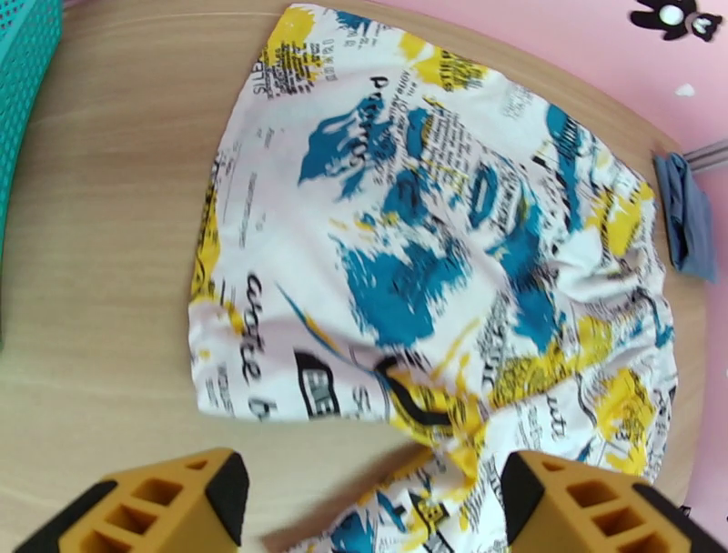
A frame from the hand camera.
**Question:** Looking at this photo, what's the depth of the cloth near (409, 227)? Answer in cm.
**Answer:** Approx. 26.8 cm

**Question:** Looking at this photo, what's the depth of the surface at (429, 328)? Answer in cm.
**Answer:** Approx. 26.6 cm

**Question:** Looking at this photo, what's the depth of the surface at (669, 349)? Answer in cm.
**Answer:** Approx. 33.7 cm

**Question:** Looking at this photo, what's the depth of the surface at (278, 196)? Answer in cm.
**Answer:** Approx. 24.0 cm

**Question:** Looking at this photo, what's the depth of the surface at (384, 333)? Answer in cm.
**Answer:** Approx. 25.3 cm

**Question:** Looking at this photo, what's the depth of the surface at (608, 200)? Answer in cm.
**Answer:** Approx. 31.7 cm

